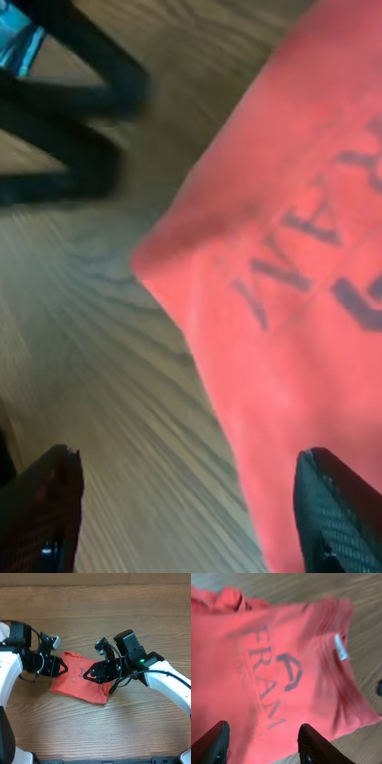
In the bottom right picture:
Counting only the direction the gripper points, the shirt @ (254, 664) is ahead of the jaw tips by 9.1 cm.
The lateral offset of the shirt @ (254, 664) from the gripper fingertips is 1.1 cm left.
